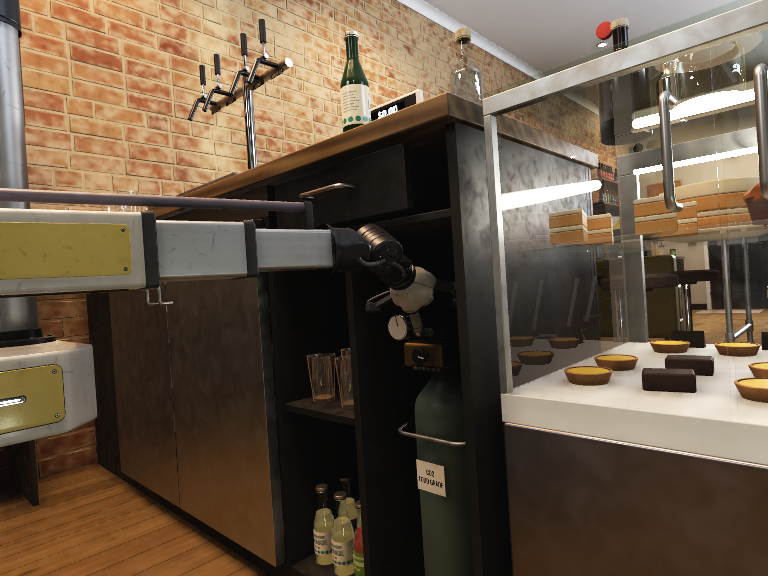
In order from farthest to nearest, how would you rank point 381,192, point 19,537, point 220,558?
point 19,537 > point 220,558 > point 381,192

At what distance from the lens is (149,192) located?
2.508m

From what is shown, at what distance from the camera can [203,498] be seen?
1.467 m

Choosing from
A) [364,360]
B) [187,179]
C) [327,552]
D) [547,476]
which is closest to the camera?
[547,476]

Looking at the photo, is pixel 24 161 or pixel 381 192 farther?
pixel 381 192

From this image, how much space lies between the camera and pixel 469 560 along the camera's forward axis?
95.7 cm

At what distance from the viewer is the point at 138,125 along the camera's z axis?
2.482 meters

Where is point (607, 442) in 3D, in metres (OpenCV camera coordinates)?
(0.333, 0.230, 0.724)

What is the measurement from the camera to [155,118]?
2.544 metres

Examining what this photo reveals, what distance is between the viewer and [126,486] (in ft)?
6.486

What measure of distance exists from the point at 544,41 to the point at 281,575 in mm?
5354

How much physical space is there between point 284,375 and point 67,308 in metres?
1.556

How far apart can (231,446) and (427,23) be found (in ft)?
13.591

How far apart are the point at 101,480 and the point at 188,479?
814mm

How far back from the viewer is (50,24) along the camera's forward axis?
2.222m

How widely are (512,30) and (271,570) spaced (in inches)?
197.18

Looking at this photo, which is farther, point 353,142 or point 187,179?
point 187,179

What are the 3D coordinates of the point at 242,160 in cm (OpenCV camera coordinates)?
(-84.7, -76.3, 291.0)

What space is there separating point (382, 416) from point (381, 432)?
0.112 feet

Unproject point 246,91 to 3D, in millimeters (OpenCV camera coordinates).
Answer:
(-476, -681, 1686)

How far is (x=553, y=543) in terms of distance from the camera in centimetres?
79.0

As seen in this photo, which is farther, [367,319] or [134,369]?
[134,369]

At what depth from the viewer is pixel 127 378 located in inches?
73.27
